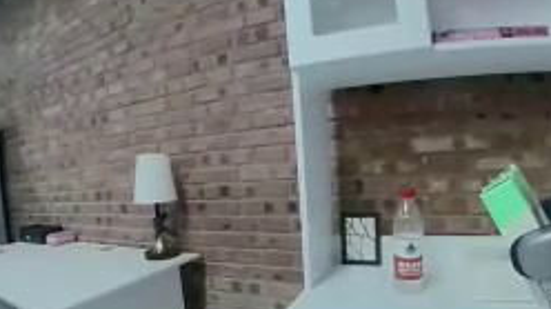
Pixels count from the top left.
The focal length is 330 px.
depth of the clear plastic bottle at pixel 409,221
67.6 centimeters
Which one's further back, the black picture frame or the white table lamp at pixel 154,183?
the white table lamp
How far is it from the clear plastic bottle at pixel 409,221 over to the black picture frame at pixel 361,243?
26.4 centimeters
